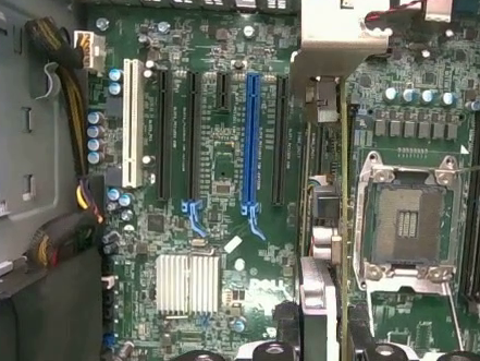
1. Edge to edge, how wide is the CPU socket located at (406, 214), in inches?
roughly 3.0 inches
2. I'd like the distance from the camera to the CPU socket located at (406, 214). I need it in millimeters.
Maybe 312 millimeters.
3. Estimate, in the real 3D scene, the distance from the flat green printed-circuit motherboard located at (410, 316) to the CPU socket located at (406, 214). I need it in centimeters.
About 7.9 centimeters apart.
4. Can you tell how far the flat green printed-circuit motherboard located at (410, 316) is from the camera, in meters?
Roughly 0.322 meters from the viewpoint.
